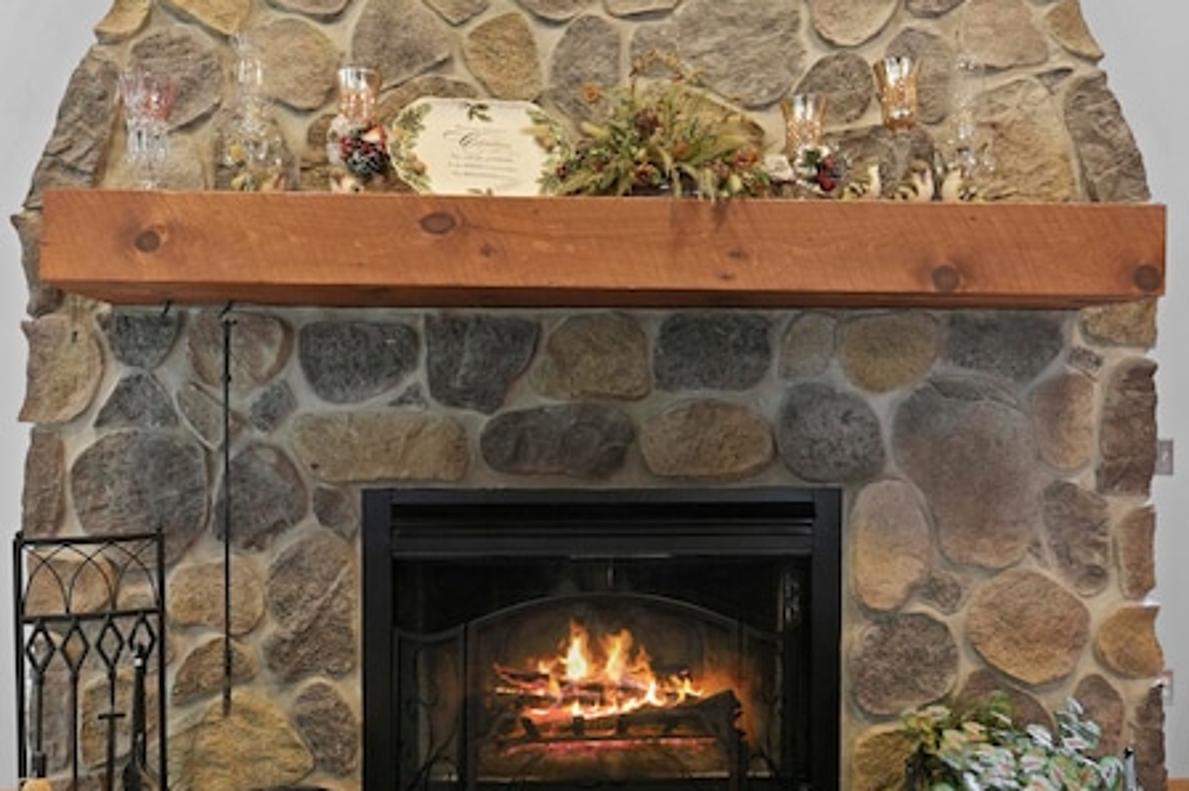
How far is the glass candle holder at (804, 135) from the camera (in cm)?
239.3
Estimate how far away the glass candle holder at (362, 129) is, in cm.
233.6
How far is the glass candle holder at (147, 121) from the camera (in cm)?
224.8
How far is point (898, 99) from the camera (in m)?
2.441
